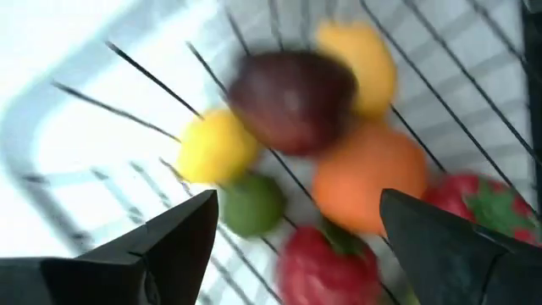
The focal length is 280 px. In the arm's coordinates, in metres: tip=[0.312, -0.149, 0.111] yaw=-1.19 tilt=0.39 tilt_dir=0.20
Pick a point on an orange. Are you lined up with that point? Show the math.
Orange: at (368, 173)
Going straight down, the gripper lands at: (277, 185)
Error right in the image: about 0.057 m
Error up in the image: about 0.010 m
Image right, in the arm's axes = (cos(yaw), sin(yaw)) = (cos(-1.19), sin(-1.19)) = (0.372, -0.928)
Image up, in the arm's axes = (-sin(yaw), cos(yaw)) = (0.928, 0.372)
Move = error right * image right + error up * image up = 0.057 * (0.372, -0.928) + 0.010 * (0.928, 0.372) = (0.030, -0.049) m
Goal = tip + move = (0.312, -0.149) + (0.030, -0.049) = (0.342, -0.198) m
Distance to move = sqrt(0.030^2 + (-0.049)^2) = 0.057 m
Lined up (within 0.02 m)? 0.057 >= 0.02, so no
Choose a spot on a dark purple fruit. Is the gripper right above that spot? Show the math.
Dark purple fruit: at (292, 97)
Going straight down, the gripper lands at: (277, 185)
Error right in the image: about 0.004 m
Error up in the image: about 0.053 m
Image right, in the arm's axes = (cos(yaw), sin(yaw)) = (cos(-1.19), sin(-1.19)) = (0.372, -0.928)
Image up, in the arm's axes = (-sin(yaw), cos(yaw)) = (0.928, 0.372)
Move = error right * image right + error up * image up = 0.004 * (0.372, -0.928) + 0.053 * (0.928, 0.372) = (0.051, 0.016) m
Goal = tip + move = (0.312, -0.149) + (0.051, 0.016) = (0.363, -0.133) m
Distance to move = sqrt(0.051^2 + 0.016^2) = 0.053 m
Lined up (within 0.02 m)? 0.053 >= 0.02, so no
